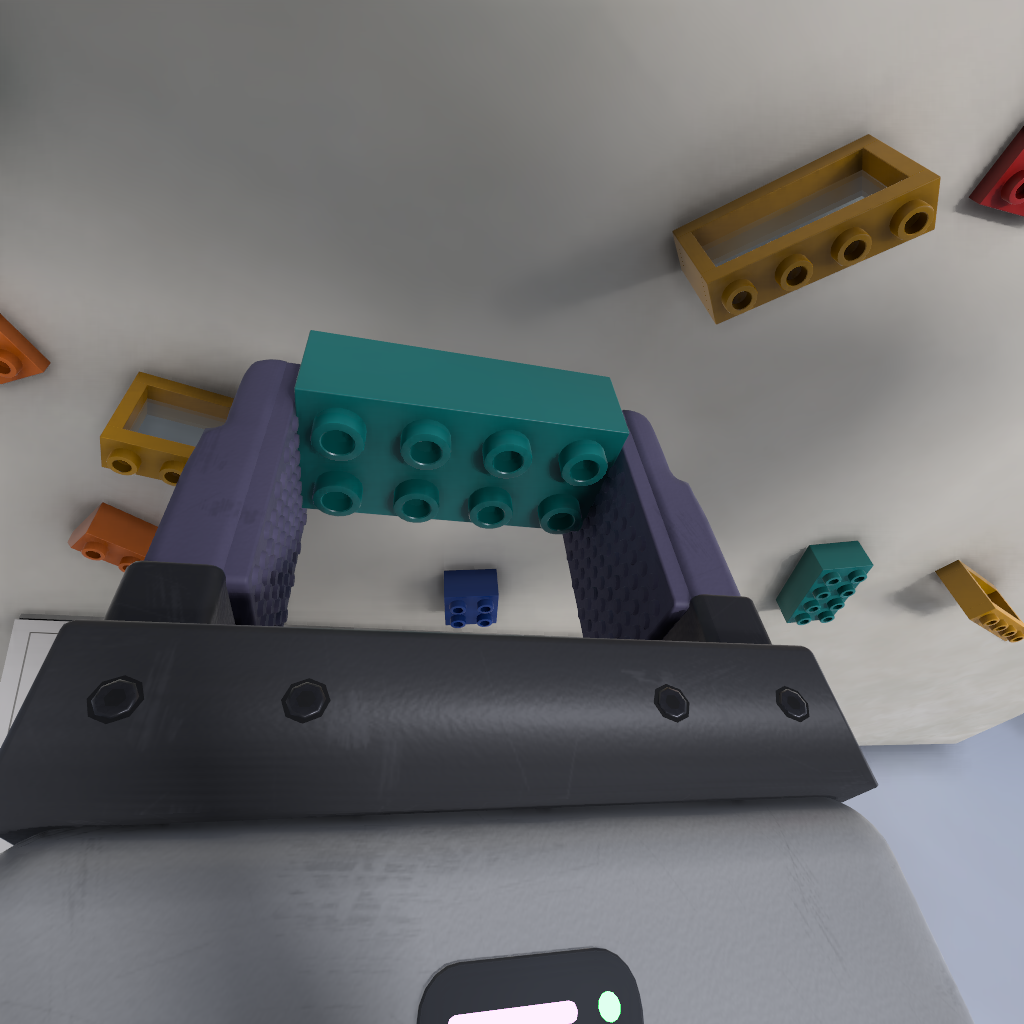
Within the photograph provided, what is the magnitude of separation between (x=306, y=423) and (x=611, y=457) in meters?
0.060

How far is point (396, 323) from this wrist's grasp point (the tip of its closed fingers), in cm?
10.2

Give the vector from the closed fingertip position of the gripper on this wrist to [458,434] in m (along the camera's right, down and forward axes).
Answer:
(0.004, -0.001, -0.023)

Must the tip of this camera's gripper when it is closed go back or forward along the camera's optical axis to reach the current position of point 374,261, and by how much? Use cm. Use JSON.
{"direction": "forward", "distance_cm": 6.1}

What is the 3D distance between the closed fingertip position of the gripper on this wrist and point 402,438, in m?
0.027

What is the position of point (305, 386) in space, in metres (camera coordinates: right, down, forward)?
(-0.036, -0.022, 0.097)

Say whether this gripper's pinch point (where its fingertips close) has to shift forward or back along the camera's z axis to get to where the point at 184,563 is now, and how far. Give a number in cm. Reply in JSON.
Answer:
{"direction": "back", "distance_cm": 5.8}

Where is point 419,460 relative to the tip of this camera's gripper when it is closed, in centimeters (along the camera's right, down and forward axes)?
(-0.4, 0.4, -2.3)

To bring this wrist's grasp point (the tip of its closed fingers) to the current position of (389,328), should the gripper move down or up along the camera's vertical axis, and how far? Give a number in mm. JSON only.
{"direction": "up", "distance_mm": 56}

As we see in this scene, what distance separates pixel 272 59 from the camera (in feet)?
0.487

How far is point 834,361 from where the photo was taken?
9.47 inches

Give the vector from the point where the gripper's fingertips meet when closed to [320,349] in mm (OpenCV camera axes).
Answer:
(-22, -17, -25)

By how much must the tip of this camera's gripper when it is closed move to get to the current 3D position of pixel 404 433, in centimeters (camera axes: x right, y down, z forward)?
(-0.6, -0.1, -2.6)

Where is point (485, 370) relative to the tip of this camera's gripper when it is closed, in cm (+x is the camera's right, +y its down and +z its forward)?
(0.8, -1.5, -1.6)

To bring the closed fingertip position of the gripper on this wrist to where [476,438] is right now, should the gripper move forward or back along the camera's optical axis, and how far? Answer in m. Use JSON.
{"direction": "back", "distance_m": 0.022}

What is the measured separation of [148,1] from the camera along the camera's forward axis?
0.138m

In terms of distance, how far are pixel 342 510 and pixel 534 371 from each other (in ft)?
0.163

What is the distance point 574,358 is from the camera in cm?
22.8

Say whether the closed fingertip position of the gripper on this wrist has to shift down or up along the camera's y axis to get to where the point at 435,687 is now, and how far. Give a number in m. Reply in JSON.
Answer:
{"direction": "down", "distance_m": 0.034}

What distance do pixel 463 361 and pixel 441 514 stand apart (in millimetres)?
34
